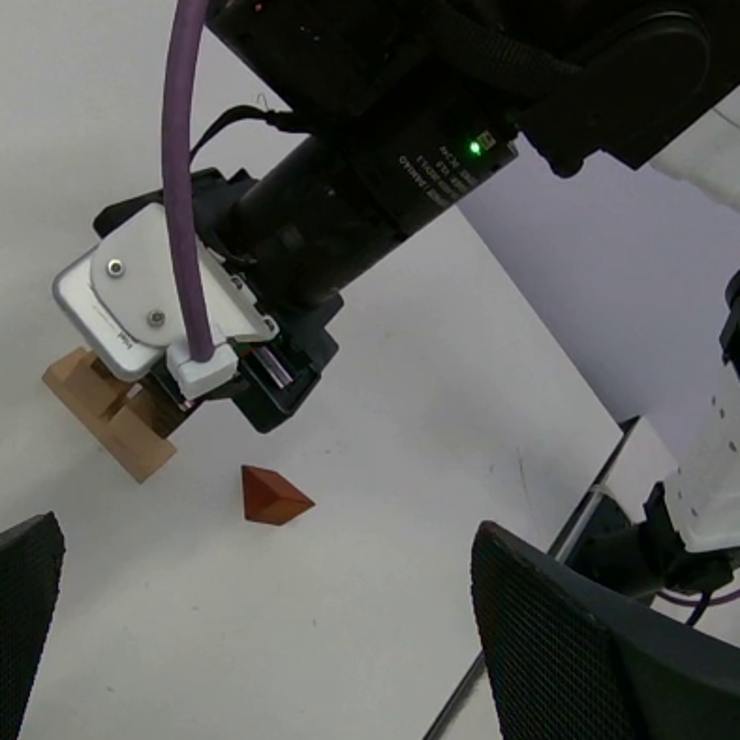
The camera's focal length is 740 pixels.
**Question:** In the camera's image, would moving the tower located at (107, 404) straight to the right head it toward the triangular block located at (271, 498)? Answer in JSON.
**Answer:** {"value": "yes"}

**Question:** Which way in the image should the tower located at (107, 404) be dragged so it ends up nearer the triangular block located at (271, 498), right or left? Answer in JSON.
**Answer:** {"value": "right"}

